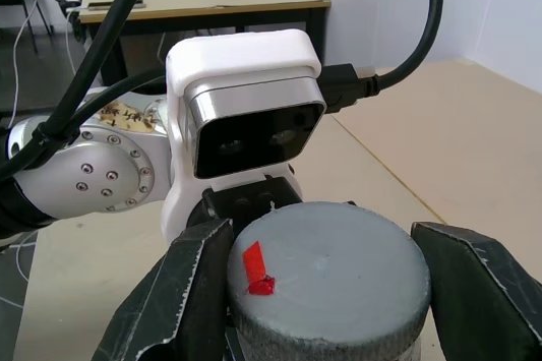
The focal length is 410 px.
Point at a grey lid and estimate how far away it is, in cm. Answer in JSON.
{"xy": [346, 308], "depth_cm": 8.0}
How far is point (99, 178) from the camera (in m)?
0.20
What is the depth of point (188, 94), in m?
0.12
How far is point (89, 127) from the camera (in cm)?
19.5
